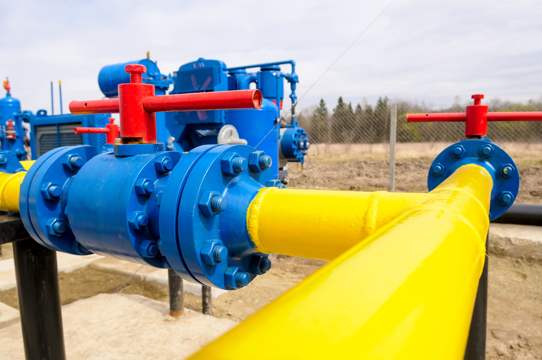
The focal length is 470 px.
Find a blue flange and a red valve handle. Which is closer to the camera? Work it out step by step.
Blue flange: pixel (482, 159), depth ≈ 133.6 cm
Red valve handle: pixel (149, 104), depth ≈ 91.2 cm
Depths: 91.2 < 133.6
Answer: red valve handle
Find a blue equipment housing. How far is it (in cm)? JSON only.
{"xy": [151, 206], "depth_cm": 85.9}
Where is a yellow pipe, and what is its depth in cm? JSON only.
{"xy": [320, 220], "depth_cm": 77.7}
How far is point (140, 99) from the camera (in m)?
0.916
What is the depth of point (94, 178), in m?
0.889
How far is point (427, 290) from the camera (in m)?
0.484
